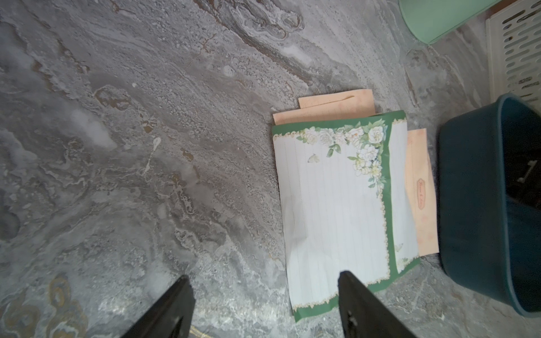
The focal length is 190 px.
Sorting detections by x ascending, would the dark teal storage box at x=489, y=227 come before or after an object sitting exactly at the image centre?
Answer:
after
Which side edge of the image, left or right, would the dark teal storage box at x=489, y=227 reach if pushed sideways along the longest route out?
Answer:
left
